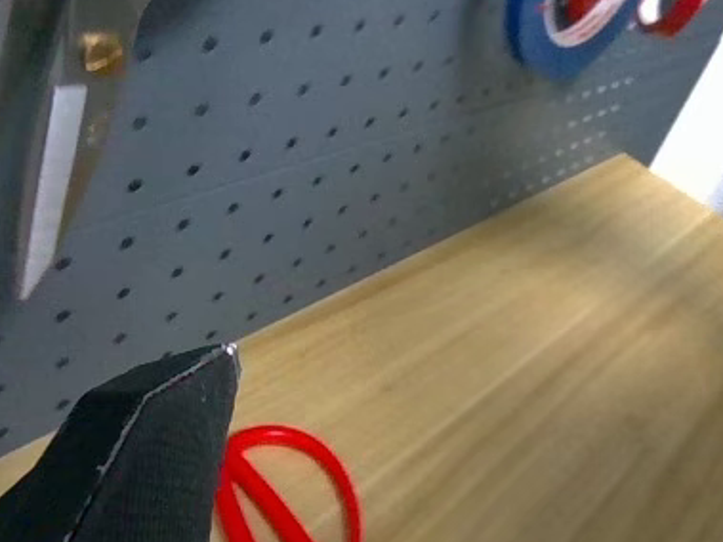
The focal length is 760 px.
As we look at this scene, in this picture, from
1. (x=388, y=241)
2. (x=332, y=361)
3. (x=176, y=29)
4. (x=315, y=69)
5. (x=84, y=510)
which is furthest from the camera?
(x=388, y=241)

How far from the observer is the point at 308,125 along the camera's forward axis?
13.09 inches

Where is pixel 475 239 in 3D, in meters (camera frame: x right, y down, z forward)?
(0.074, -0.020, 0.486)

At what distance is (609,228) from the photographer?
0.547 meters

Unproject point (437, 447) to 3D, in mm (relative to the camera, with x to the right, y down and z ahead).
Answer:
(35, 83, 346)

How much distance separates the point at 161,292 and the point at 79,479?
268 millimetres

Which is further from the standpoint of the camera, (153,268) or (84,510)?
(153,268)

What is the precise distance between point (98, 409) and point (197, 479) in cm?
1.8

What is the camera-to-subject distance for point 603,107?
57.9cm

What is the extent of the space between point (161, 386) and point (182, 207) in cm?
23.4

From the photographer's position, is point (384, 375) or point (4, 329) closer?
point (4, 329)

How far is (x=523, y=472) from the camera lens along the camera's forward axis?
34.6cm

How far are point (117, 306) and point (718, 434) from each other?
31.5 centimetres

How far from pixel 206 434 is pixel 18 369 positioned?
0.745ft

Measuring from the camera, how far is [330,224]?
39.9 cm

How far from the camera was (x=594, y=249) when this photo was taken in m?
0.516

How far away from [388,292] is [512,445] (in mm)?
112

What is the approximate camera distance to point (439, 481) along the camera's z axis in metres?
0.332

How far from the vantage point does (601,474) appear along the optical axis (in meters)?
0.355

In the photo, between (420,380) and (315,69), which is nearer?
(315,69)

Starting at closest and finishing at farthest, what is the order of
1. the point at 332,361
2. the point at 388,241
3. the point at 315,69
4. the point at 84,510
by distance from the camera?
1. the point at 84,510
2. the point at 315,69
3. the point at 332,361
4. the point at 388,241

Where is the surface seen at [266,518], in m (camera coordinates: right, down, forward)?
(-0.038, 0.100, 0.303)

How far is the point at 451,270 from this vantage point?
45.3 centimetres
